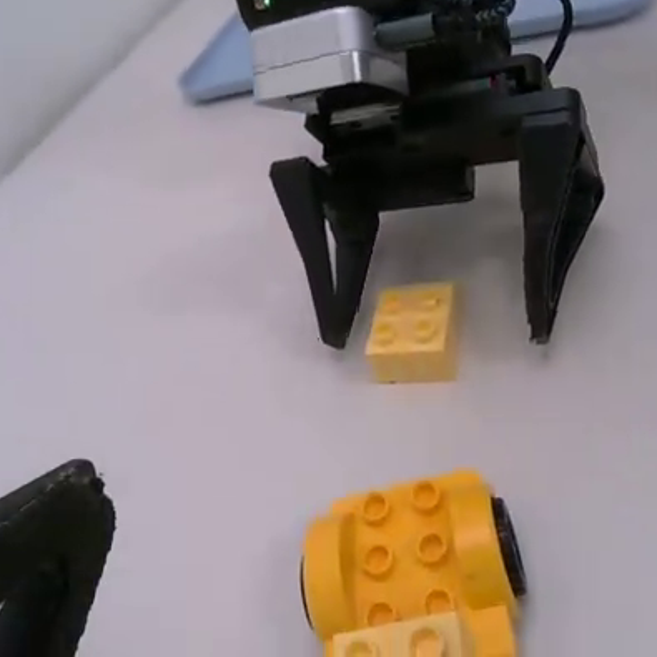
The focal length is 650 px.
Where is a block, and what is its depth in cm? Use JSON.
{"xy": [411, 348], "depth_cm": 24.9}
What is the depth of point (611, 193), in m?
0.313
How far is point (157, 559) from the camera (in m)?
0.232
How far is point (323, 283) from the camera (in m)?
0.266
